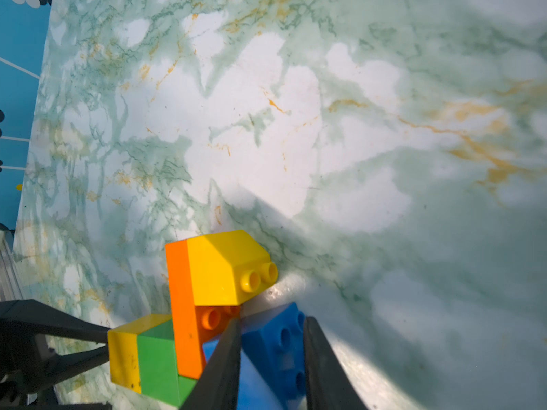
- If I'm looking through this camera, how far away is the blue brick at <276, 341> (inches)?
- The blue brick at <276, 341> sits about 3.6 in away.
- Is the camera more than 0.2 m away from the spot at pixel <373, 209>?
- no
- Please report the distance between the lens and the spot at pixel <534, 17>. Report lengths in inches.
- That's 3.0 in.
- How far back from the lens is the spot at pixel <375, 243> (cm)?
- It's about 9.8 cm away.
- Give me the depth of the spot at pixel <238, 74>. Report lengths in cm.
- Roughly 13.6 cm.
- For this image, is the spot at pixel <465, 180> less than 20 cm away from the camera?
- yes
